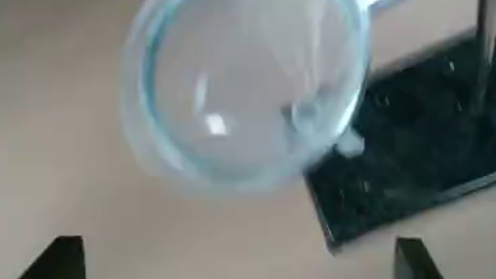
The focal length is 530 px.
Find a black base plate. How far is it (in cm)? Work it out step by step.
Pixel: (434, 152)
Opposite edges: (396, 67), (446, 201)
Size in pixels = sqrt((446 - 396)**2 + (201 - 67)**2) = 143 px
Actual size ~ 12.3 cm
Depth = focal length * actual size / size in pixels = 530 * 12.3 / 143 = 45.6 cm
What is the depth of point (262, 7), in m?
0.190
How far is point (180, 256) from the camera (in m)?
0.509
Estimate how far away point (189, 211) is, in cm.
51.6
